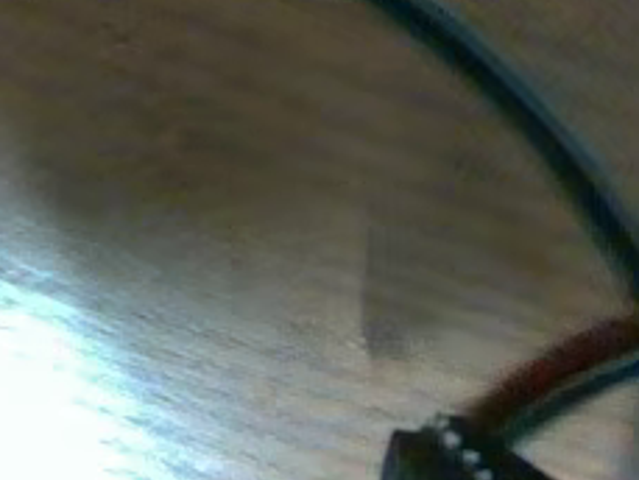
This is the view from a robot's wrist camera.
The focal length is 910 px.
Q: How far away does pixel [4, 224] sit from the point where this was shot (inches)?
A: From where the picture was taken, pixel [4, 224] is about 4.0 in away.
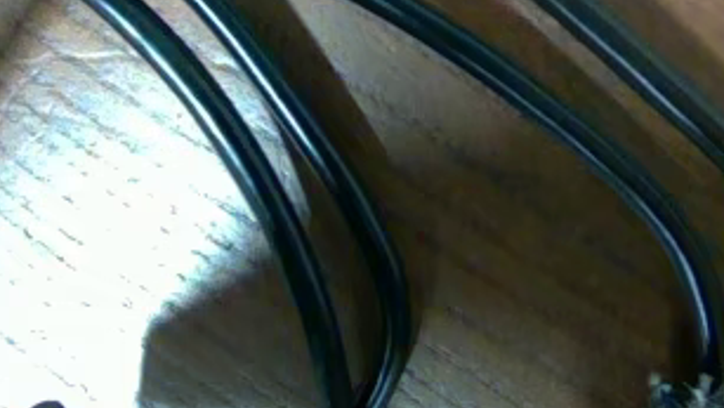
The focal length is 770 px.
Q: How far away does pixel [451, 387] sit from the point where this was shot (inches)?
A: From where the picture was taken, pixel [451, 387] is about 4.0 in away.
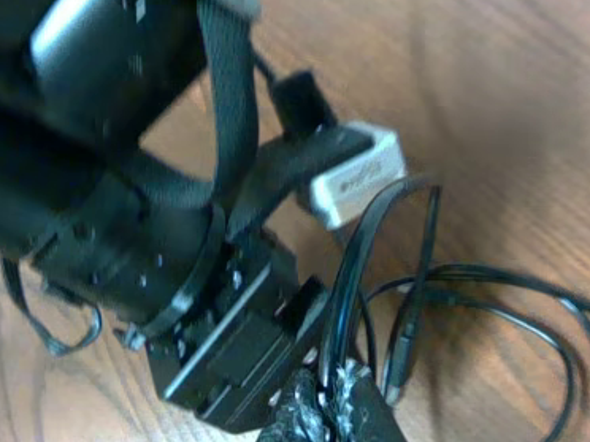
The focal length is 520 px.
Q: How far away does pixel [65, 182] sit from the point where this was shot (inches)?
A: From where the picture was taken, pixel [65, 182] is about 6.5 in away.
